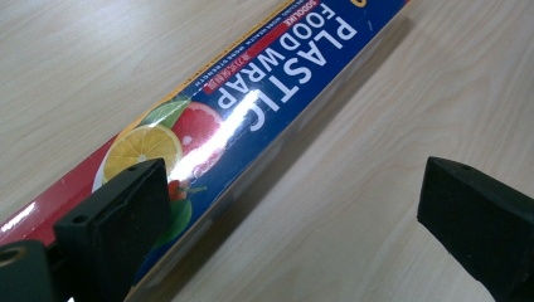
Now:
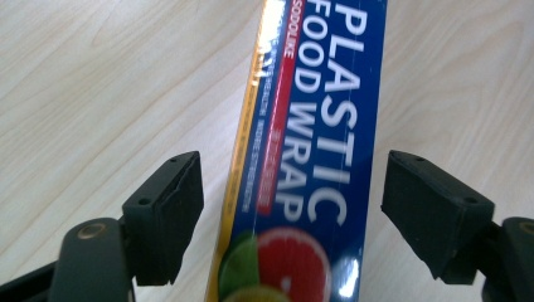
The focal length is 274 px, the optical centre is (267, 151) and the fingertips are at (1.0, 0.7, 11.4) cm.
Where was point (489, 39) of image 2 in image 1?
[463, 89]
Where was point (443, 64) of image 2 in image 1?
[427, 106]
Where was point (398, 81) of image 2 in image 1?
[390, 117]
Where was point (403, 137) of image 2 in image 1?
[397, 163]
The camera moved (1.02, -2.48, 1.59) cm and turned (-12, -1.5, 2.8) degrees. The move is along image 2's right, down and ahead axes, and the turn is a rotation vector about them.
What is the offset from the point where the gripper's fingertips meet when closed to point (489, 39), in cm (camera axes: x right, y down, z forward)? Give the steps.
In image 1: (463, 89)
Lens distortion: small
Without the rotation = (463, 89) rotated by (12, 1.5, -2.8) degrees = (485, 12)
Disparity in y = 12 - 39 = -27 px
Pixels from centre = 12 - 151 = -139 px
Depth = (focal length × move down - pixels from centre × move ahead) / disparity = (274 × (-2.48) - (-139) × 1.59) / (-27) = (-679.52 - (-221.01)) / (-27) = -458.51 / (-27) = 17.0 cm
Right of the camera = (x - centre x) × depth / focal length = (489 - 267) × 17.0 / 274 = 13.8 cm
Down from the camera = (y - centre y) × depth / focal length = (39 - 151) × 17.0 / 274 = -6.9 cm
Offset = (right, down, depth) - fingertips = (13.8, -6.9, 17.0) - (1.0, 0.7, 11.4) = (12.8, -7.6, 5.6) cm
Between the fingers? no
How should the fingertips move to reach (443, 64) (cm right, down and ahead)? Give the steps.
In image 1: (427, 106)
Lens distortion: small
Without the rotation = (427, 106) rotated by (12, 1.5, -2.8) degrees = (443, 34)
Disparity in y = 34 - 64 = -30 px
Pixels from centre = 34 - 151 = -117 px
Depth = (focal length × move down - pixels from centre × move ahead) / disparity = (274 × (-2.48) - (-117) × 1.59) / (-30) = (-679.52 - (-186.03)) / (-30) = -493.49 / (-30) = 16.4 cm
Right of the camera = (x - centre x) × depth / focal length = (443 - 267) × 16.4 / 274 = 10.5 cm
Down from the camera = (y - centre y) × depth / focal length = (64 - 151) × 16.4 / 274 = -5.2 cm
Offset = (right, down, depth) - fingertips = (10.5, -5.2, 16.4) - (1.0, 0.7, 11.4) = (9.5, -5.9, 5.0) cm
Between the fingers? no
